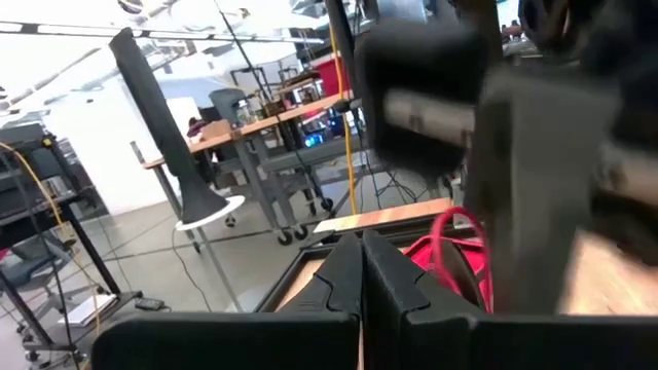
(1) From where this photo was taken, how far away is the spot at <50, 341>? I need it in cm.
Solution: 217 cm
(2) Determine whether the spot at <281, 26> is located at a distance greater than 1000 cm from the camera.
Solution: no
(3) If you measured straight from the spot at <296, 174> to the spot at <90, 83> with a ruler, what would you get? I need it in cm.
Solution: 396 cm
